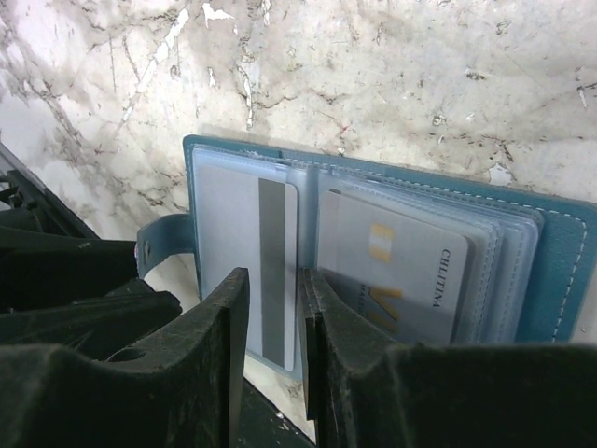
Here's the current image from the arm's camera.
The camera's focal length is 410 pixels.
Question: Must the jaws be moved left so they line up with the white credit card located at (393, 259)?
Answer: No.

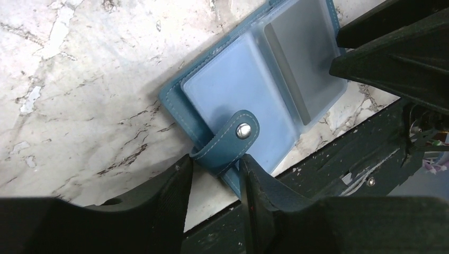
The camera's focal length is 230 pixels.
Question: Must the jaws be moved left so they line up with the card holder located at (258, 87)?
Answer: No.

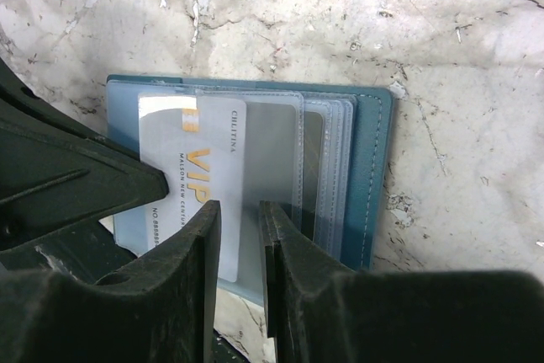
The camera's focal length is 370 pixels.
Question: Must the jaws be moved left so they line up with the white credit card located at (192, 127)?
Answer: Yes.

